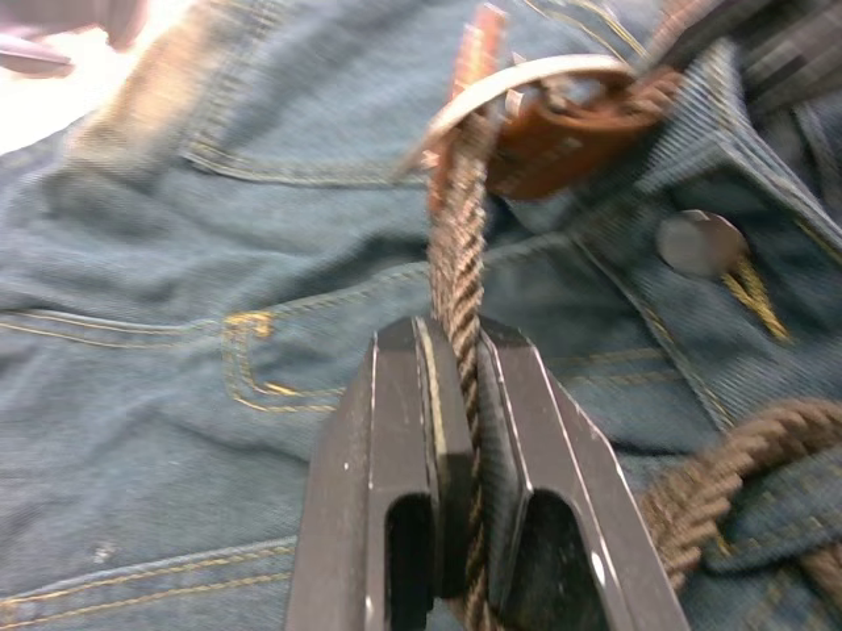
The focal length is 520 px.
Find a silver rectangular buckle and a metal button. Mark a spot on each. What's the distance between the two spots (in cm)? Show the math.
Silver rectangular buckle: at (526, 86), depth ~ 8.9 cm
Metal button: at (697, 241), depth ~ 11.4 cm
Offset across the image ~ 4.9 cm
Depth offset = 11.4 - 8.9 = 2.5 cm
Distance = sqrt(offset across the image**2 + depth offset**2) = sqrt(4.9**2 + 2.5**2) = 5.5 cm
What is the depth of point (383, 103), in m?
0.23
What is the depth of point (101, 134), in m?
0.22
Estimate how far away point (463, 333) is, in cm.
7.7
